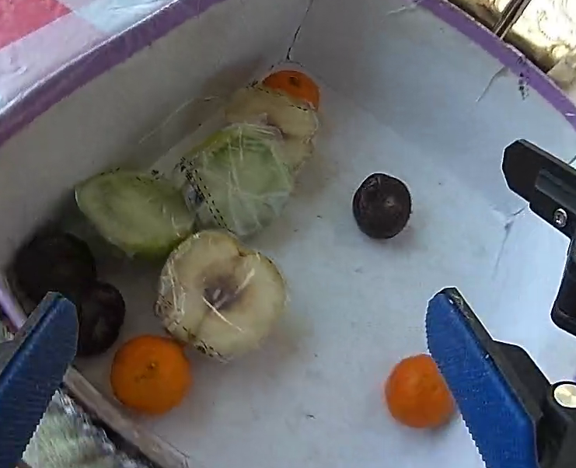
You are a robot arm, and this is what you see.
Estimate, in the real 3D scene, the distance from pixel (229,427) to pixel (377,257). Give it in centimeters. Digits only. 14.8
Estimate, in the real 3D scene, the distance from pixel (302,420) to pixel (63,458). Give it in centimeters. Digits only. 15.0
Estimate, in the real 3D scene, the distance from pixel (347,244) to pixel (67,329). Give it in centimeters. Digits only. 22.9
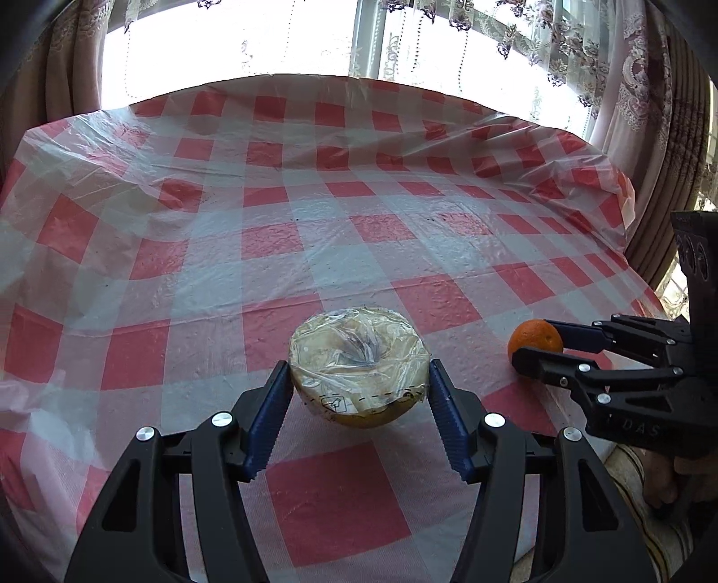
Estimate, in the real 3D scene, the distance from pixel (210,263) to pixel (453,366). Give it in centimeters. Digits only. 21.0
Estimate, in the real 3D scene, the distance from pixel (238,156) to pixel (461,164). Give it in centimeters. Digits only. 43.7
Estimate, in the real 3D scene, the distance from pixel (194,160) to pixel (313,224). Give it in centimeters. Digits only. 22.6
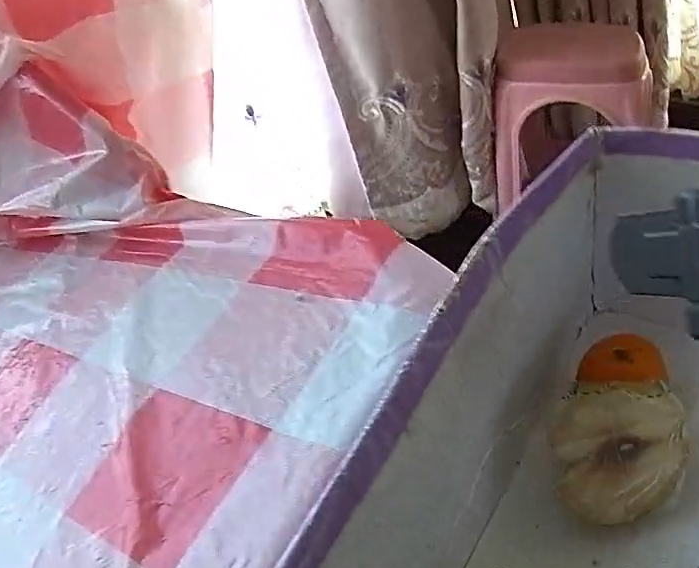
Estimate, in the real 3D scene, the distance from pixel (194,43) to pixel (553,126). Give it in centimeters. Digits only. 126.8
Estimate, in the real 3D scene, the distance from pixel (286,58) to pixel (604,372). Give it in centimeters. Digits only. 93.8
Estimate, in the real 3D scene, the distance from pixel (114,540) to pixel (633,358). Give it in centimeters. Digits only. 22.8
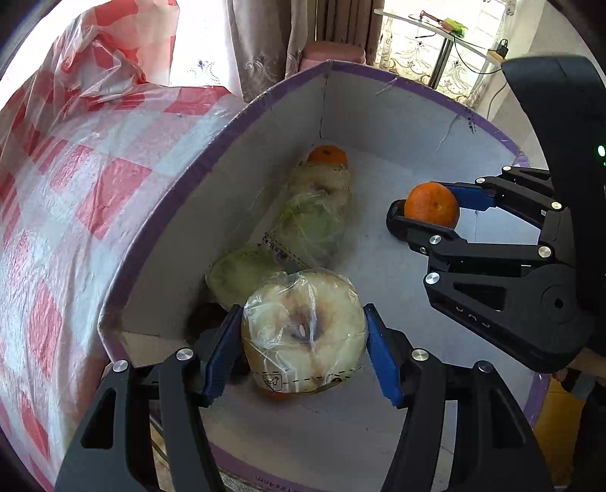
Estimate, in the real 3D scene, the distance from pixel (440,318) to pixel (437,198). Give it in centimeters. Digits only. 12.8
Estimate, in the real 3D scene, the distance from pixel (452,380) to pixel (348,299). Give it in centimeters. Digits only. 6.4
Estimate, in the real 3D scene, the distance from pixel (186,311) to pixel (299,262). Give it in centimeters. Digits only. 9.9
